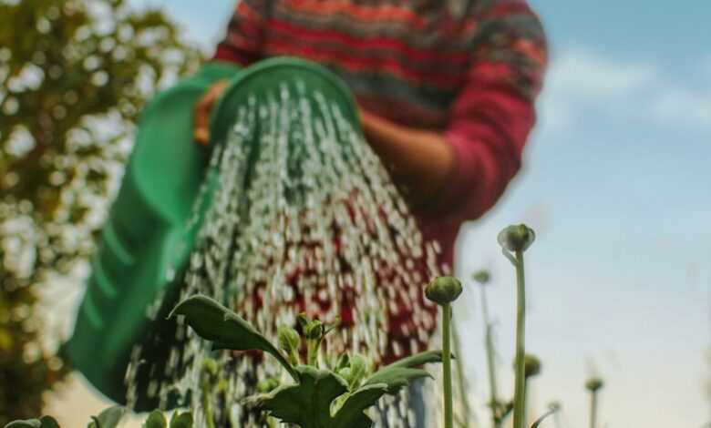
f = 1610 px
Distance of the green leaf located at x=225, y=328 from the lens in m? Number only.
0.83
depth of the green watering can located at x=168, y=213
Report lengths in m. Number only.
1.64
